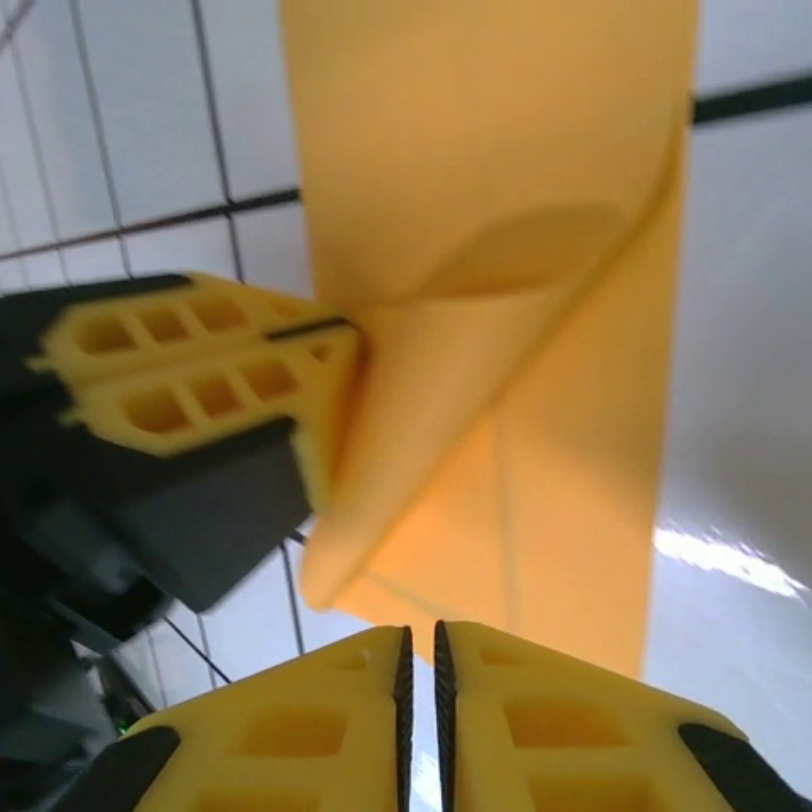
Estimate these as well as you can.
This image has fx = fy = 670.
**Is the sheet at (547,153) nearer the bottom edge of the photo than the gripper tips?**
No.

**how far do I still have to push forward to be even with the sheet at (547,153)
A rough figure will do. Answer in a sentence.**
The fingertips would come level with the sheet at (547,153) after a forward move of 4 cm.

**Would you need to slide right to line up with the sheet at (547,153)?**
yes

